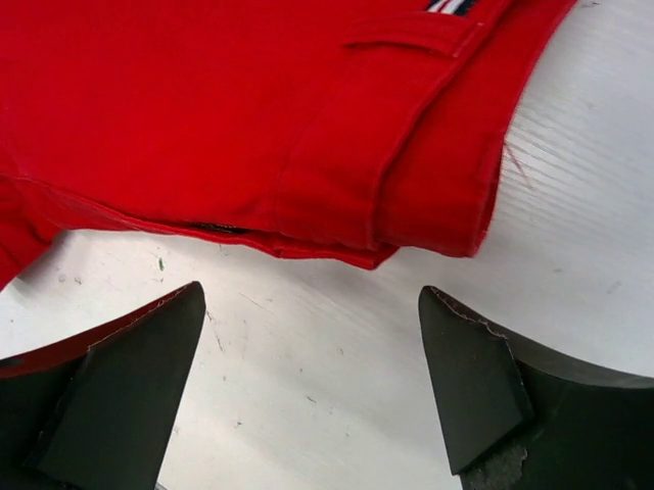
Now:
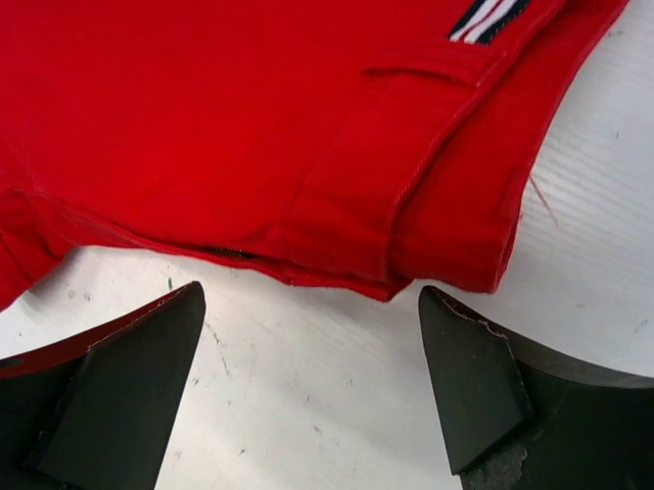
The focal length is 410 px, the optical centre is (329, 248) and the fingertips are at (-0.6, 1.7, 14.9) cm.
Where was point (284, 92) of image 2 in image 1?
[269, 67]
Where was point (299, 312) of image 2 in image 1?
[289, 286]
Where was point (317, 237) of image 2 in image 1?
[307, 208]
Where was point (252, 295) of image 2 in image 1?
[243, 271]
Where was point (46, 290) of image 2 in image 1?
[35, 275]
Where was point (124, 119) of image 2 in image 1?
[108, 99]
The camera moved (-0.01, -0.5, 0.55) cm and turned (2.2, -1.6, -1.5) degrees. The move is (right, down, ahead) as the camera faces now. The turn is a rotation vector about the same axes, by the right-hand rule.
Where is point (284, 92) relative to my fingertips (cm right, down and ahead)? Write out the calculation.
Same point in image 1: (269, 67)
Lens distortion: small
With the camera's turn undone = (269, 67) rotated by (-2.2, 1.6, 1.5) degrees = (286, 85)
Parallax in y = 85 - 92 = -7 px, too small to triangulate
Estimated depth ≈ 18.8 cm
Right of the camera = (x - centre x) * depth / focal length = (284 - 329) * 18.8 / 410 = -2.1 cm
Down from the camera = (y - centre y) * depth / focal length = (92 - 248) * 18.8 / 410 = -7.2 cm
From the fingertips = (right, down, depth) - fingertips = (-2.1, -7.2, 18.8) - (-0.6, 1.7, 14.9) = (-1.5, -8.9, 3.9) cm
Is that point where the fingertips would close? no
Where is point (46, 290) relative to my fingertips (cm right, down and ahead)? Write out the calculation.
Same point in image 1: (35, 275)
Lens distortion: small
With the camera's turn undone = (35, 275) rotated by (-2.2, 1.6, 1.5) degrees = (50, 283)
Parallax in y = 283 - 290 = -7 px, too small to triangulate
Estimated depth ≈ 29.4 cm
Right of the camera ≈ -20.5 cm
Down from the camera ≈ 3.1 cm
From the fingertips = (right, down, depth) - fingertips = (-20.5, 3.1, 29.4) - (-0.6, 1.7, 14.9) = (-19.9, 1.4, 14.5) cm
Is that point where the fingertips would close? no
